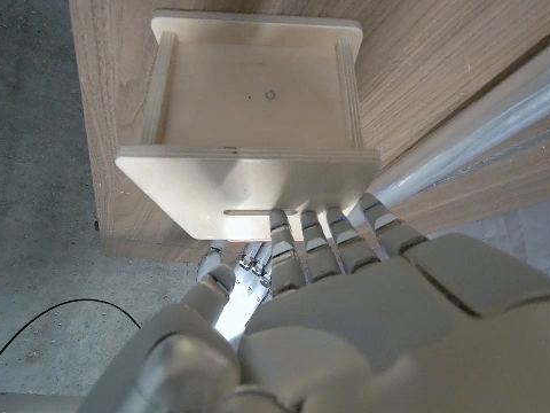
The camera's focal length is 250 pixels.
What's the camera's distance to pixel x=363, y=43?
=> Estimated at 198 mm.
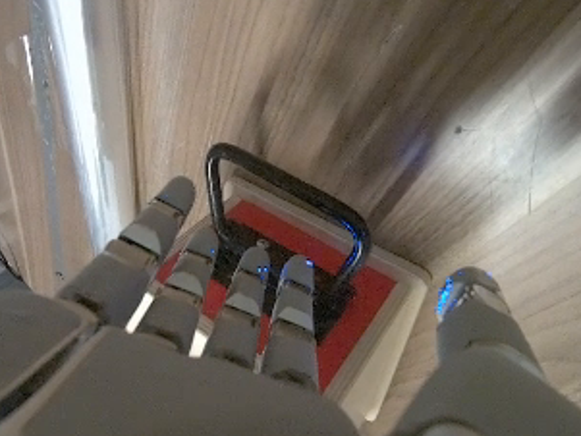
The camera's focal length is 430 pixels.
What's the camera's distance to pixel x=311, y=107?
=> Estimated at 242 mm.
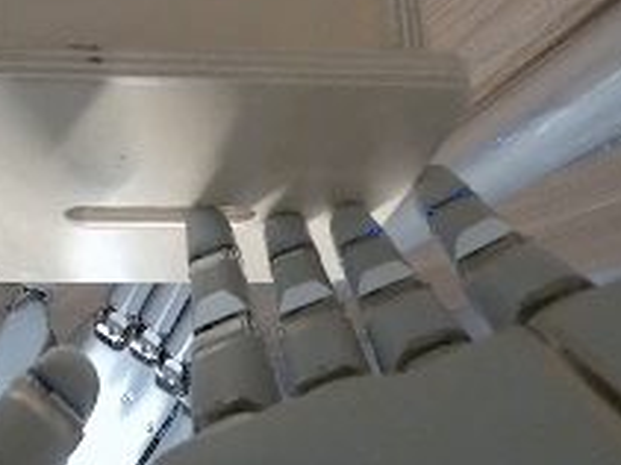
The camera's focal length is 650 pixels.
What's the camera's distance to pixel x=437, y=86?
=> Estimated at 122 mm.
